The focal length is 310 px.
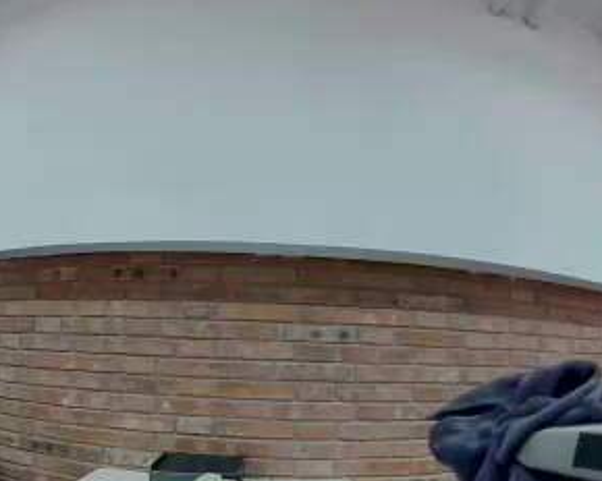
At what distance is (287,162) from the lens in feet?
3.084

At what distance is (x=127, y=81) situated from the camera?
1.069 m

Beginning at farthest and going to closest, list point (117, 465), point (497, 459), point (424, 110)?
point (424, 110) > point (117, 465) > point (497, 459)

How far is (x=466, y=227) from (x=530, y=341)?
0.502 metres

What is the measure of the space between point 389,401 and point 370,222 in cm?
53.6

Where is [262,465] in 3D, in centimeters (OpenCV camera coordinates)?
(-12.7, 64.6, 75.2)

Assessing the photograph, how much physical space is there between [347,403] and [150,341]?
64.0 cm

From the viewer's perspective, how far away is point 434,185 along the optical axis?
93.3 centimetres

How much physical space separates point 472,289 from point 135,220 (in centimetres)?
107.1

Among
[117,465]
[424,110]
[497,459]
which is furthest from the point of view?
[424,110]

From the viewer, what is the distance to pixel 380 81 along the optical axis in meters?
1.068

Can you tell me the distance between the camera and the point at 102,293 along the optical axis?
3.100 feet

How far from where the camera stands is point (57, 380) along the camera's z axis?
32.96 inches

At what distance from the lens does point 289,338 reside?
89.7 centimetres

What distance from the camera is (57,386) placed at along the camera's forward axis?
0.829 metres

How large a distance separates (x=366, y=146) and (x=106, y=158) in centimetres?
79.1

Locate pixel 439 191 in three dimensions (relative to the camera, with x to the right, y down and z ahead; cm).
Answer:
(40.7, -16.2, 92.6)

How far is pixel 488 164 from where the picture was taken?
0.974 meters

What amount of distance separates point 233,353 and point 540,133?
1.353 meters

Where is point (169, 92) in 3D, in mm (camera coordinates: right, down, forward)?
(-430, -510, 1041)

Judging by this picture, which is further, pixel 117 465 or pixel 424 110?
pixel 424 110

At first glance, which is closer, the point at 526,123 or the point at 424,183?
the point at 424,183

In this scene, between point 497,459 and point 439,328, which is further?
point 439,328
